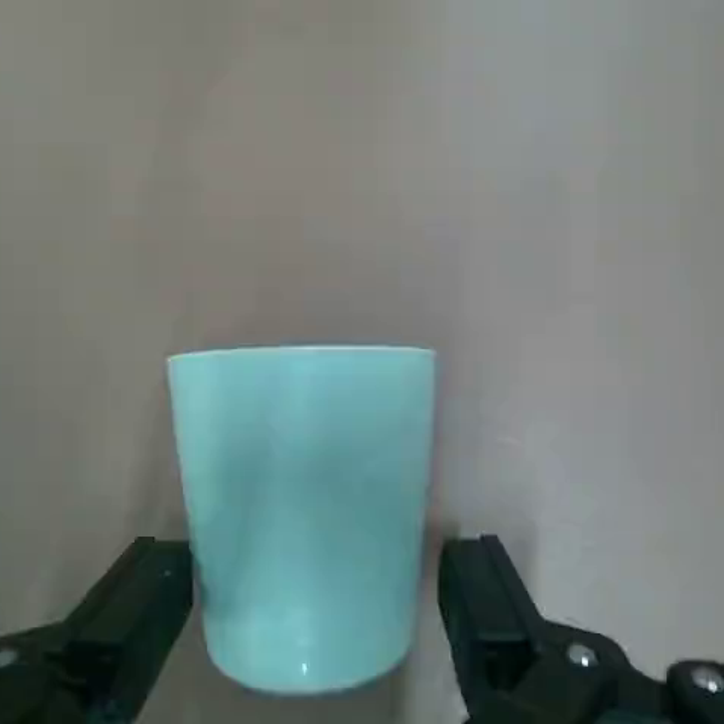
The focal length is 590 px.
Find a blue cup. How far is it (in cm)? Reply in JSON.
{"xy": [303, 440], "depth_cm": 13.4}
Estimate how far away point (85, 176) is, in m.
0.222
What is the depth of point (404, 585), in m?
0.146
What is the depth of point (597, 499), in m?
0.191
